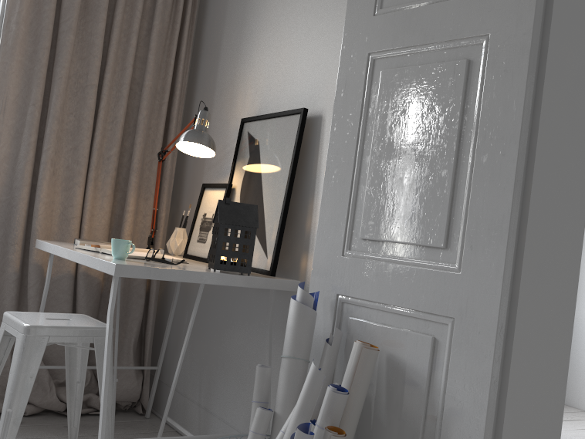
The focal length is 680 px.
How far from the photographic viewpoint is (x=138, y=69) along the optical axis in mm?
3378

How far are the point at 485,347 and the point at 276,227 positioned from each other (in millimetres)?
1047

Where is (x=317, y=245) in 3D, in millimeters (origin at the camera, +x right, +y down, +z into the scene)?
(77, 80, 2081)

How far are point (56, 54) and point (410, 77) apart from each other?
1878 mm

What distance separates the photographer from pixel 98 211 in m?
3.23

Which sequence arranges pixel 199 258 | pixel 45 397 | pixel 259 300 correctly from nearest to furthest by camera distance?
1. pixel 259 300
2. pixel 199 258
3. pixel 45 397

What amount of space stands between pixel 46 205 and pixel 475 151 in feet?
6.82

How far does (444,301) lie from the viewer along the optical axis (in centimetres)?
170

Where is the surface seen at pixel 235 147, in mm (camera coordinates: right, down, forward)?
(-251, -314, 3014)

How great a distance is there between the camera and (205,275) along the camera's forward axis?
7.12 ft

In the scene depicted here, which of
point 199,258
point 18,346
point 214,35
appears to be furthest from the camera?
point 214,35

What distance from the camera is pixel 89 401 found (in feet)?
10.5

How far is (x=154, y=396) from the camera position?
3406 mm

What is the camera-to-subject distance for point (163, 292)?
3.49 metres

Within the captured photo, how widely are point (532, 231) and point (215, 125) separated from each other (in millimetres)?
1910

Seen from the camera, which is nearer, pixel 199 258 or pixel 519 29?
pixel 519 29

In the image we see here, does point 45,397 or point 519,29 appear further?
point 45,397

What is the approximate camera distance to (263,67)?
114 inches

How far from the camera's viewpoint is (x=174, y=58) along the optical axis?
3402 mm

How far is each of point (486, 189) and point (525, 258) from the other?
19 cm

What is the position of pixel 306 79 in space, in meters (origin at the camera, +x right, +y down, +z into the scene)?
(0.05, -0.53, 2.57)

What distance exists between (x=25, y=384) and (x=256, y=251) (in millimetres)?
884
